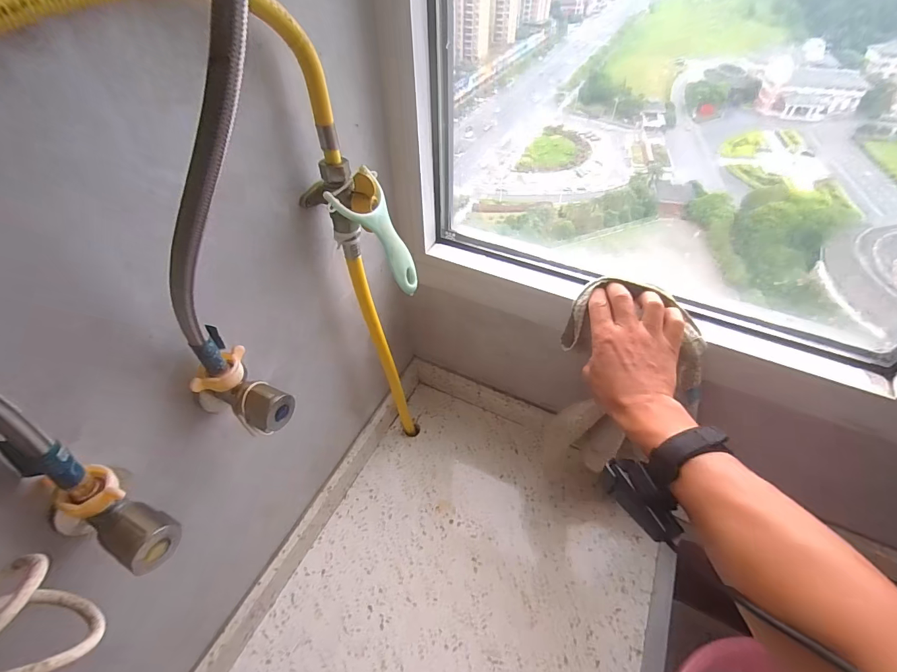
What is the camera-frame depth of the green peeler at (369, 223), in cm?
37.3
